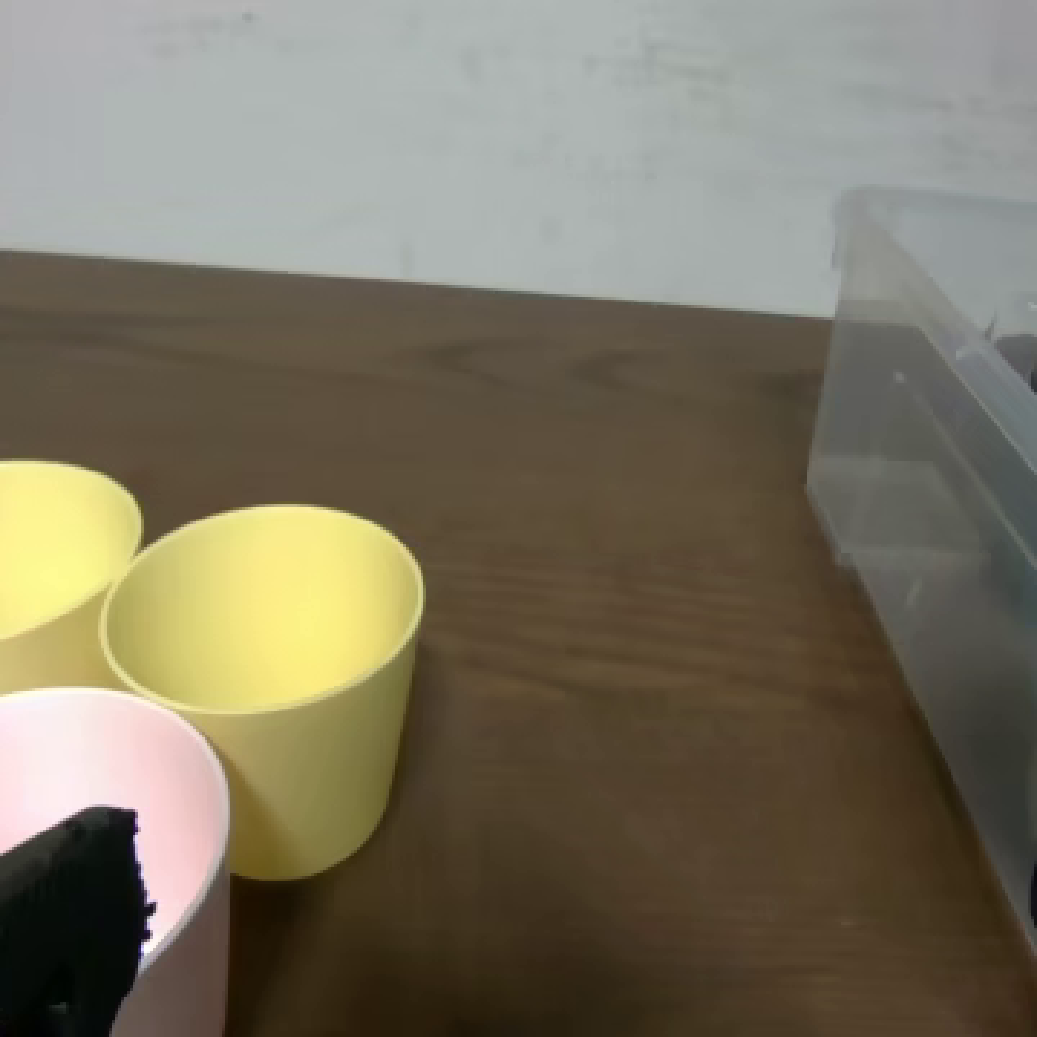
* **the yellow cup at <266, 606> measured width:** 6 centimeters
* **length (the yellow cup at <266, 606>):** 10 centimeters
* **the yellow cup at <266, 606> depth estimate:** 27 centimeters
